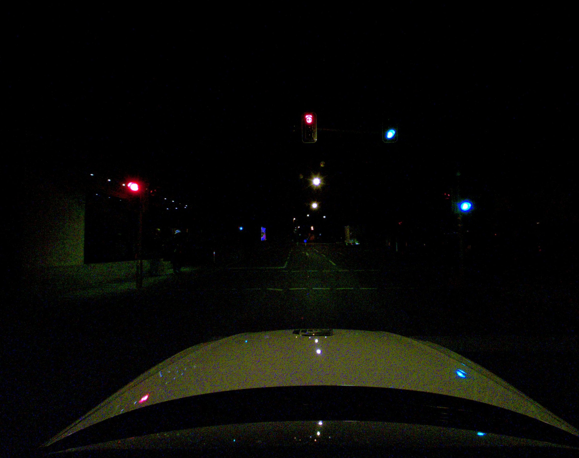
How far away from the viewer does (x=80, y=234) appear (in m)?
7.76

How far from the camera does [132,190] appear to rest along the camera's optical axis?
29.4ft

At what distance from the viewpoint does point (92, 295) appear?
6.92m

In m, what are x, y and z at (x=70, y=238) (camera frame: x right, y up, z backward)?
(-6.09, -0.28, -7.48)

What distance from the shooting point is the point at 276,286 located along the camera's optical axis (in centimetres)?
784

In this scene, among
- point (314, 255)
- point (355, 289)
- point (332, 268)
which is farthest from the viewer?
point (314, 255)

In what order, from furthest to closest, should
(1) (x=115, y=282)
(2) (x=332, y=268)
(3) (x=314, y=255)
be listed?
(3) (x=314, y=255) > (2) (x=332, y=268) > (1) (x=115, y=282)

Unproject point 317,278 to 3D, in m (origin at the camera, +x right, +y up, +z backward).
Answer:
(1.08, -1.81, -9.10)

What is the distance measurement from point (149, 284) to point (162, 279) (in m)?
0.93

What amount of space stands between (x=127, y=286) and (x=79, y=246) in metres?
1.70

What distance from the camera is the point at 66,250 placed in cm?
737

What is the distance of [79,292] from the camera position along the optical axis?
718 centimetres

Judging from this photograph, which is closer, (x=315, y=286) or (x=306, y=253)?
(x=315, y=286)

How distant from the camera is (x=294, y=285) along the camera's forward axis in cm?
783

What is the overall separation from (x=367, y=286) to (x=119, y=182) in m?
8.09

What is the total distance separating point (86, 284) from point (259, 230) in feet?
189

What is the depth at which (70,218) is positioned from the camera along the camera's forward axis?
748 centimetres

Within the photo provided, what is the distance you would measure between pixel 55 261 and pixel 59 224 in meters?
0.99

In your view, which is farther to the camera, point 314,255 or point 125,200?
point 314,255

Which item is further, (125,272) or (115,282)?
(125,272)

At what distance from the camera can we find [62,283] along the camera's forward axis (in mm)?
7199

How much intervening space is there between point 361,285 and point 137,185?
7.39 meters

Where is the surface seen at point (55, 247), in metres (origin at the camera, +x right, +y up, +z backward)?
(-6.11, -0.50, -7.07)
